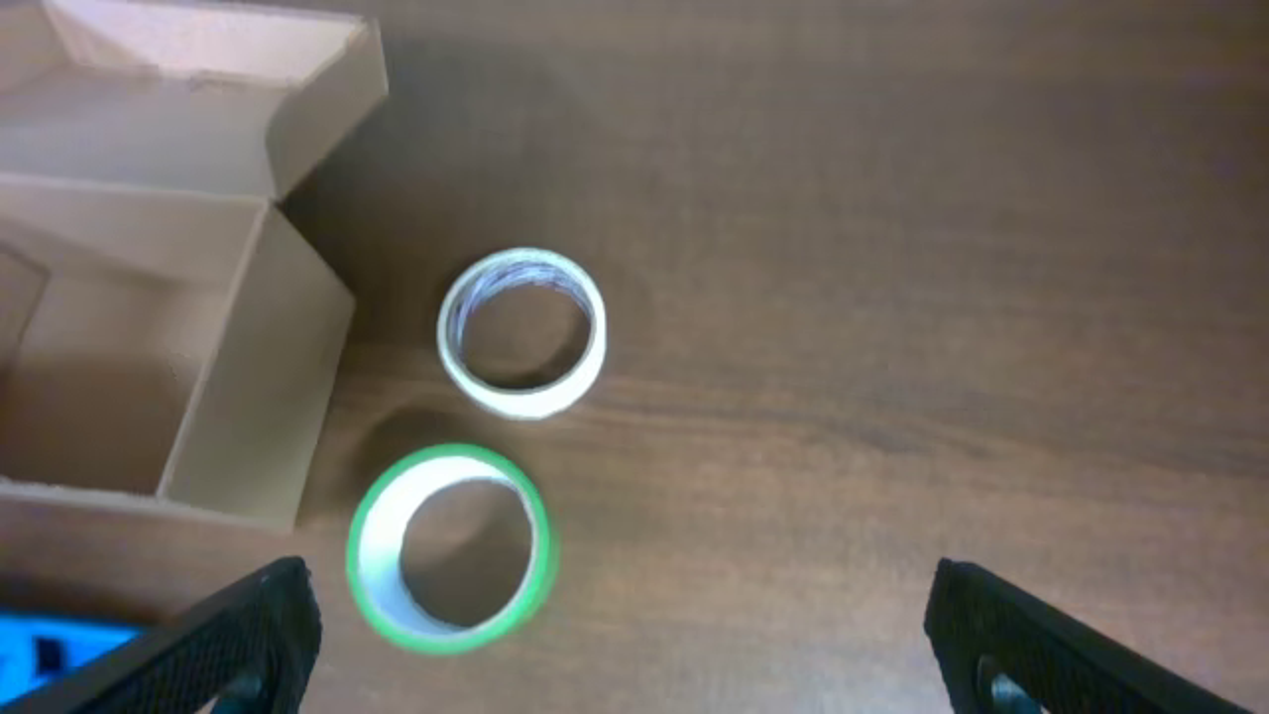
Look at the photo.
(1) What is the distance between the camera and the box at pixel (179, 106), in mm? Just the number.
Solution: 352
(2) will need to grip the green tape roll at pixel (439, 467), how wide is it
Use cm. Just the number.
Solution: 8.8
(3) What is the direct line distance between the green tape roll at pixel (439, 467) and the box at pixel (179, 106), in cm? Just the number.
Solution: 25.1
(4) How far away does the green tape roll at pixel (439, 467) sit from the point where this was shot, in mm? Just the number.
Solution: 308
